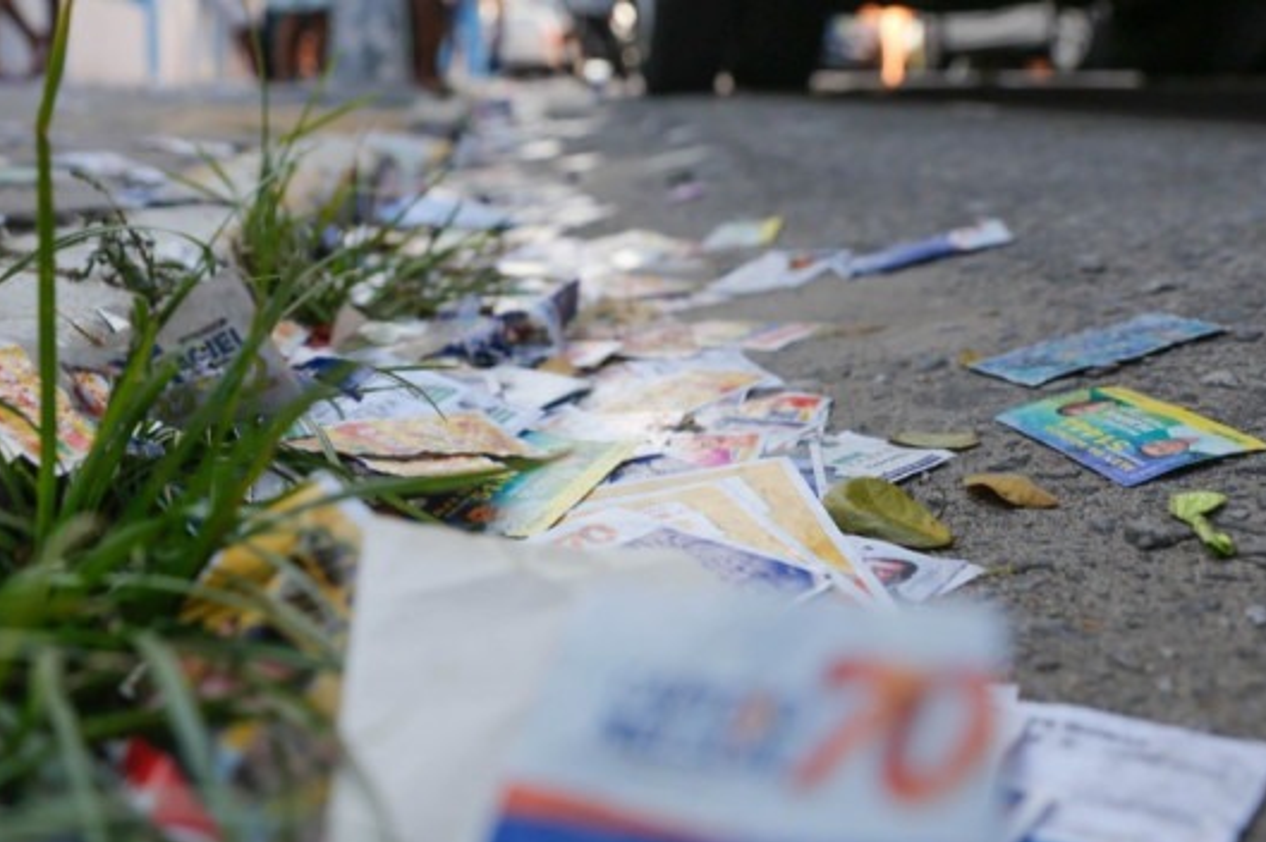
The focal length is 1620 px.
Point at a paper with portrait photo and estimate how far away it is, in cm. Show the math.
Pixel: (769, 505)
Endpoints: (604, 486), (889, 596)
Span in the image = √((889 − 604)² + (596 − 486)²) = 305 px
Physical span ≈ 10.5 cm
Distance = focal length × physical span / span in the image = 1620 × 10.5 / 305 = 55.8 cm
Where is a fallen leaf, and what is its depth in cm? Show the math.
Pixel: (884, 515)
Endpoints: (829, 493), (953, 541)
Span in the image = √((953 − 829)² + (541 − 493)²) = 133 px
Physical span ≈ 4.5 cm
Distance = focal length × physical span / span in the image = 1620 × 4.5 / 133 = 54.8 cm
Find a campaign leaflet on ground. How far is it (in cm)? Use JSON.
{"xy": [1128, 434], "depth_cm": 58.6}
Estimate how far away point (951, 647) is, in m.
0.321
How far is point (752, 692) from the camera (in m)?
0.325
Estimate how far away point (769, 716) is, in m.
0.322
